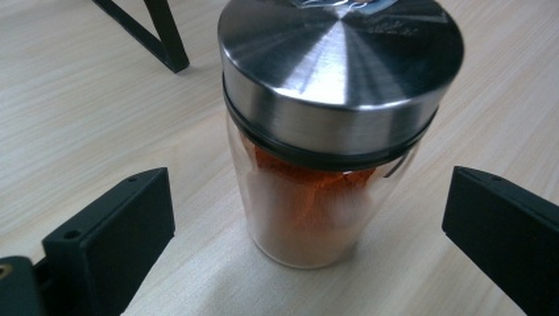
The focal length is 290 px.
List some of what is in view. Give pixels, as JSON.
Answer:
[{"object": "jar", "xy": [330, 144]}]

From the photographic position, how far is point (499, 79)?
0.893ft

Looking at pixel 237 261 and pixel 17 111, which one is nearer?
pixel 237 261

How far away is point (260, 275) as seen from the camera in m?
0.170

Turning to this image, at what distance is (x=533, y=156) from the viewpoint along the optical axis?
0.220 meters

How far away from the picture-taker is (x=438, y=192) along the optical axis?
0.662ft

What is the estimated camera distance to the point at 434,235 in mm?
184

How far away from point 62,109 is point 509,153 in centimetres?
37.0

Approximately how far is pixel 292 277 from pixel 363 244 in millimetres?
50

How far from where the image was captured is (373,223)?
18.9 cm

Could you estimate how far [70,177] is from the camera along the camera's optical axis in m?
0.207

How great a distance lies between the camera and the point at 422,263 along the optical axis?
0.569 ft

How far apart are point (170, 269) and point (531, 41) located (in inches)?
16.30

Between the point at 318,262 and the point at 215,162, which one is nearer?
the point at 318,262

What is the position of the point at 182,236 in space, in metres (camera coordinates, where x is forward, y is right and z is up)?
(0.183, -0.062, -0.050)

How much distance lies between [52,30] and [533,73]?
1.651 ft

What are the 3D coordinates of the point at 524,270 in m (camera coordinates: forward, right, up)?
(0.070, 0.061, -0.028)
